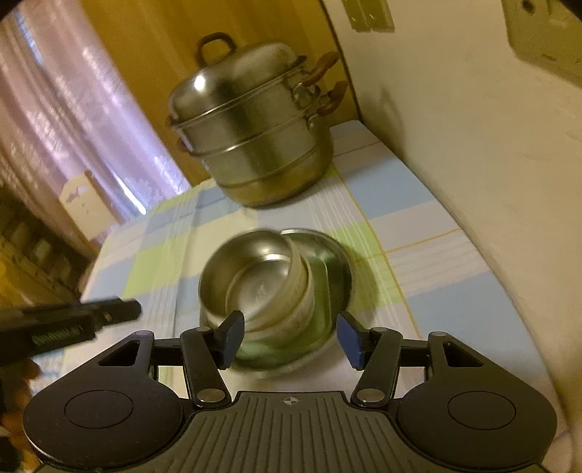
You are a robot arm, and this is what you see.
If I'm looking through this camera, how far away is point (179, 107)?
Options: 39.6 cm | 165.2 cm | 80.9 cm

39.6 cm

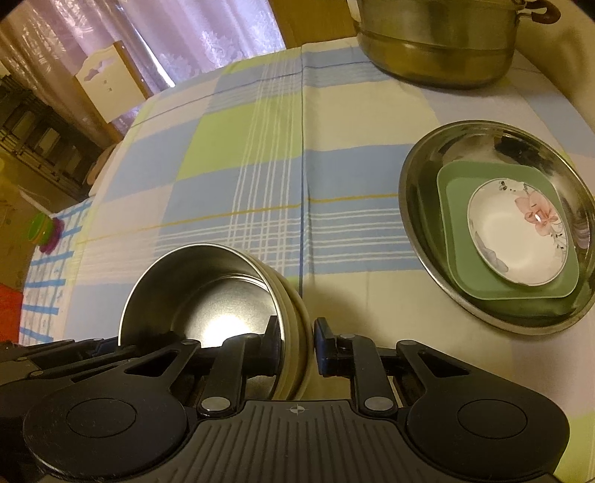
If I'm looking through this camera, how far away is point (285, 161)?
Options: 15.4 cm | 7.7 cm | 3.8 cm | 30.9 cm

30.9 cm

